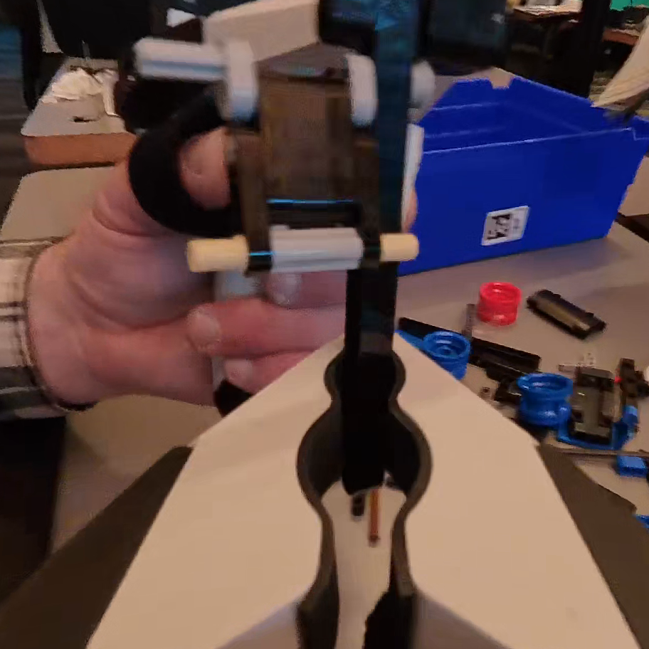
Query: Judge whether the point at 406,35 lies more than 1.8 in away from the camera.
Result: yes
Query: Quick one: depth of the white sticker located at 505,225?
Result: 49.1 cm
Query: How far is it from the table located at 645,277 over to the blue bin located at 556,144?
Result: 13.7 cm
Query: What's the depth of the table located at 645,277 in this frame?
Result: 47.6 cm
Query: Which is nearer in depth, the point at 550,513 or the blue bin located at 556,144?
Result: the point at 550,513
